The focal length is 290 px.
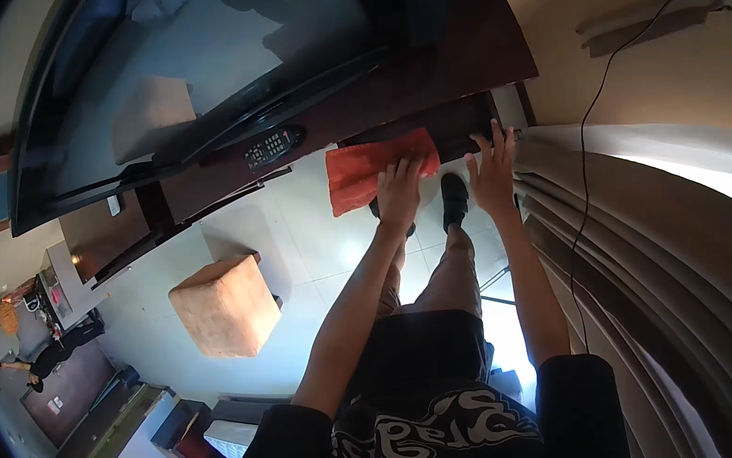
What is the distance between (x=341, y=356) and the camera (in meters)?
0.350

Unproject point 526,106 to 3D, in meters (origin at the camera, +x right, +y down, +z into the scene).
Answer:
(0.671, -0.525, 1.003)

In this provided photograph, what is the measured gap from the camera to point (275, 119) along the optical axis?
0.523m

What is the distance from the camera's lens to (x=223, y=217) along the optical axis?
154.3cm

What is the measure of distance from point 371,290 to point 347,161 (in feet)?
0.928

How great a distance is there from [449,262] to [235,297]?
96.6 centimetres

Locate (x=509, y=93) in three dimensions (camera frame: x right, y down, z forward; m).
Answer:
(0.589, -0.568, 0.998)

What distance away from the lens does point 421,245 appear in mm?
1308

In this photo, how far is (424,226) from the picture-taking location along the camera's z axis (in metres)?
1.267

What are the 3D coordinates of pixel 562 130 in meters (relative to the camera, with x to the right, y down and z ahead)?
(0.637, -0.324, 0.744)

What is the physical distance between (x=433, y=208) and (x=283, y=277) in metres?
0.894

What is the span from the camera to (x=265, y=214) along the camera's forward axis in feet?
4.767

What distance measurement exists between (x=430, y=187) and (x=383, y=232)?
0.764 metres

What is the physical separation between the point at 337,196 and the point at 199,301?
3.185 feet

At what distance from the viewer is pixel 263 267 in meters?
1.557

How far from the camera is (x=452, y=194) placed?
1.195m

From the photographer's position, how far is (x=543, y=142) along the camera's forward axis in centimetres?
86.0
